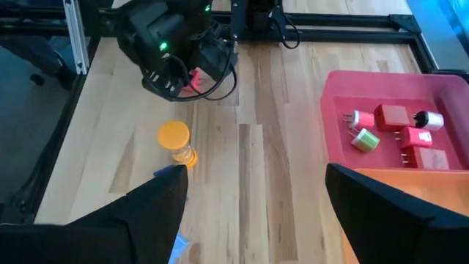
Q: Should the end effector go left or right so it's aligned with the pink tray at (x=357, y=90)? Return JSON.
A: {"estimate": "right"}
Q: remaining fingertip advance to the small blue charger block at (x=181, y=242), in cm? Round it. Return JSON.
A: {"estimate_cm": 16}
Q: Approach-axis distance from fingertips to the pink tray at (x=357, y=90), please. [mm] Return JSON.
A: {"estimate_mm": 374}
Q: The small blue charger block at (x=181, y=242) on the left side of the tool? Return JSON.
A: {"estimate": true}
